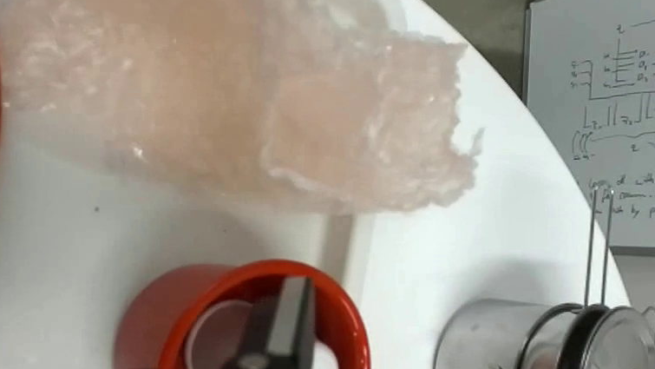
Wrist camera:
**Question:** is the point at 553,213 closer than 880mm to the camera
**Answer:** yes

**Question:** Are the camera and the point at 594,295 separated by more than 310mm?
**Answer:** yes

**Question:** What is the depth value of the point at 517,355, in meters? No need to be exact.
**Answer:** 0.37m

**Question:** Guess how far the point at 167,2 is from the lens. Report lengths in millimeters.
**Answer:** 327mm

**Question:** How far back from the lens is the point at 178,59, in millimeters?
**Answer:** 327mm

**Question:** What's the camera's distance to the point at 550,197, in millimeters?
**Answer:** 484mm

